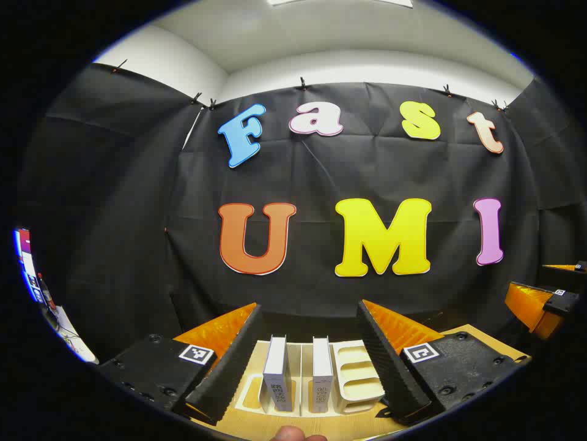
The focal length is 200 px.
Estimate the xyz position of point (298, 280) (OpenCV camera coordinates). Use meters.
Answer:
(0.012, 0.217, 0.590)

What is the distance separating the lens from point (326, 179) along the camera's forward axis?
614mm

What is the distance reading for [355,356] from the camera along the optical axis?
1.005 ft

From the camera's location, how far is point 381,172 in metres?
0.576

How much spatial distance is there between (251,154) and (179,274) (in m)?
0.599

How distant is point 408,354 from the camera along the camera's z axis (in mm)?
56

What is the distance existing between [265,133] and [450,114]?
2.665ft

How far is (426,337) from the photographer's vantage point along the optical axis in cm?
7.0

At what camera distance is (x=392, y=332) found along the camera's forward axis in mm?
88

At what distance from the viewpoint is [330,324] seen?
0.554m

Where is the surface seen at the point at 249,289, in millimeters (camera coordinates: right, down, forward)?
(-152, 264, 611)

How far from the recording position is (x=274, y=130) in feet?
2.298

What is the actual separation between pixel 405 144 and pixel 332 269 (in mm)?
561

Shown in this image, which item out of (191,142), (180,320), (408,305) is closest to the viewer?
(408,305)

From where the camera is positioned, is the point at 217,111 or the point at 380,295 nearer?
the point at 380,295

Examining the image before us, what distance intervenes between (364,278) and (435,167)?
0.511 m

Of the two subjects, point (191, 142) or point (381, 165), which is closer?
point (381, 165)

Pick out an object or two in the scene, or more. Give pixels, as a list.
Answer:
- cream bookshelf (357, 377)
